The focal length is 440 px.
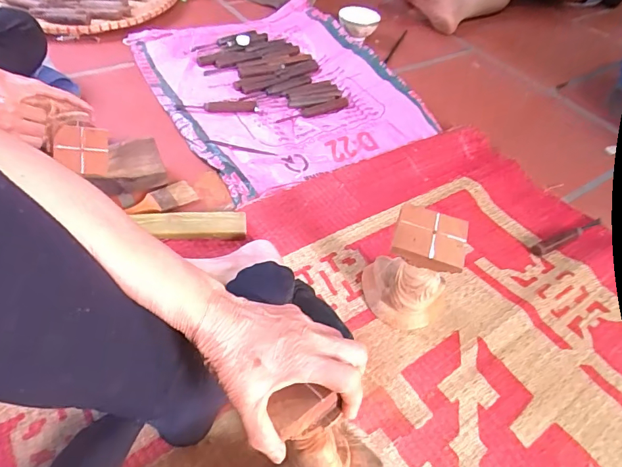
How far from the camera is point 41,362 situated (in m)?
0.24

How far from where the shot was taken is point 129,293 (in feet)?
1.01

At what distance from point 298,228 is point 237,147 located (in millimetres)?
221

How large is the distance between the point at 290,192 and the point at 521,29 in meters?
0.99

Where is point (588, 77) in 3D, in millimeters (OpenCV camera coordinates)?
(674, -377, 1067)

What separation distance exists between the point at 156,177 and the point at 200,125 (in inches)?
6.76

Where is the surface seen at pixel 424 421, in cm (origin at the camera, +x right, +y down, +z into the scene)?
(13.2, 21.8, 51.1)

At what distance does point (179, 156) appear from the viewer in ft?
2.56

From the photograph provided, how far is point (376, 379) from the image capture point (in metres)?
0.54

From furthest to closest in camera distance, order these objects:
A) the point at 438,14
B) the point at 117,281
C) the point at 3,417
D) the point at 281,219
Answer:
the point at 438,14 → the point at 281,219 → the point at 3,417 → the point at 117,281

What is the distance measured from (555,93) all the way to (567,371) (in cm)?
75.2

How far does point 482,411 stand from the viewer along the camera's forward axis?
0.53 m

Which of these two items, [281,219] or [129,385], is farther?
[281,219]

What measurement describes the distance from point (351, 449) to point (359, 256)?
29.5 cm

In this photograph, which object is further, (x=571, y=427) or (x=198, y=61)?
(x=198, y=61)

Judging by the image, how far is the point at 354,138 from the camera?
2.717ft

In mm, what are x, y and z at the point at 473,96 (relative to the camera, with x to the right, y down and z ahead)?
(369, -311, 997)

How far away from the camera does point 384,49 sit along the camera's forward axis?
114.2 cm

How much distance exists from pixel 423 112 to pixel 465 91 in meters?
0.20

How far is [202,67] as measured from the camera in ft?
3.19

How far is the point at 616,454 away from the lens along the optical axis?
1.658 ft

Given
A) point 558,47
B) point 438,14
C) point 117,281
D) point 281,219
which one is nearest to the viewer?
point 117,281

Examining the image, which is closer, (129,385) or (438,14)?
(129,385)
